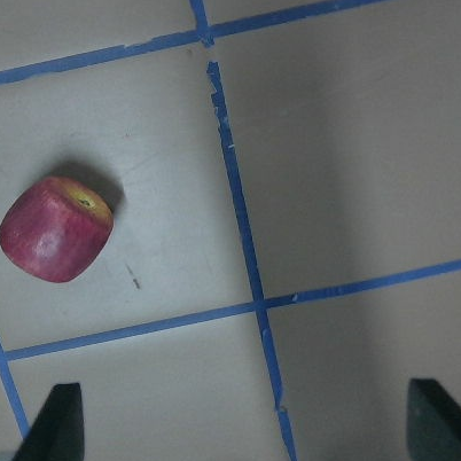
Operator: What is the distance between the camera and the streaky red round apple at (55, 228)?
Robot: The camera is 39.5 cm from the streaky red round apple at (55, 228).
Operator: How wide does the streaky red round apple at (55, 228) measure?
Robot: Best guess: 7.3 cm.
